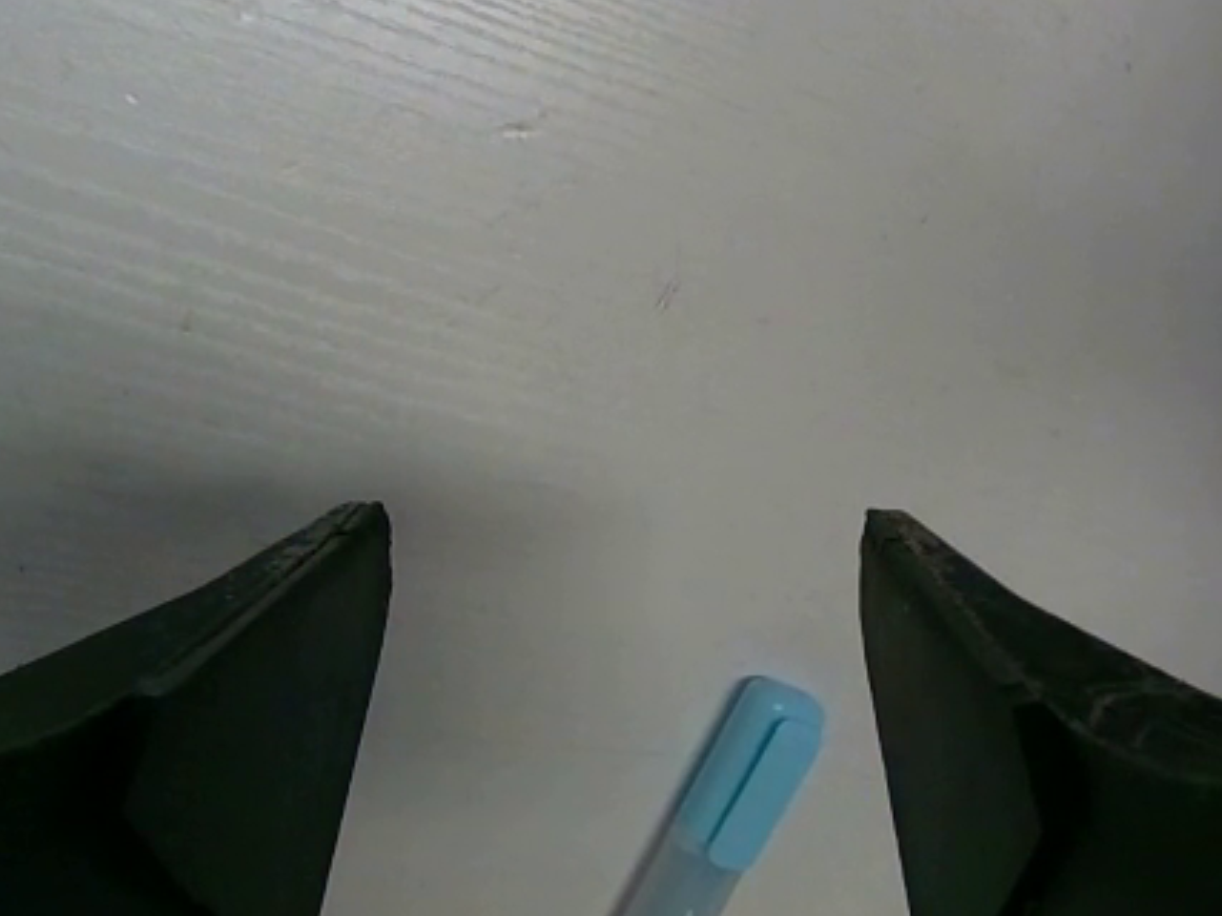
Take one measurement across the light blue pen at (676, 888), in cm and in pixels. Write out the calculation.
Physical span ≈ 2.3 cm
Endpoints: (638, 867), (721, 912)
Span in the image = √((721 - 638)² + (912 - 867)²) = 94 px
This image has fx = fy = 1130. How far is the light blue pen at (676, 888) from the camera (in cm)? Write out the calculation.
Distance = focal length × physical span / span in the image = 1130 × 2.3 / 94 = 27.6 cm
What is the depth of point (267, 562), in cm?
11.9
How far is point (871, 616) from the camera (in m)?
0.140
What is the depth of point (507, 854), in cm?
26.7
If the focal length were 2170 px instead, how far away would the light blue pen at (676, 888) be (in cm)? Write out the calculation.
Distance = focal length × physical span / span in the image = 2170 × 2.3 / 94 = 53.1 cm
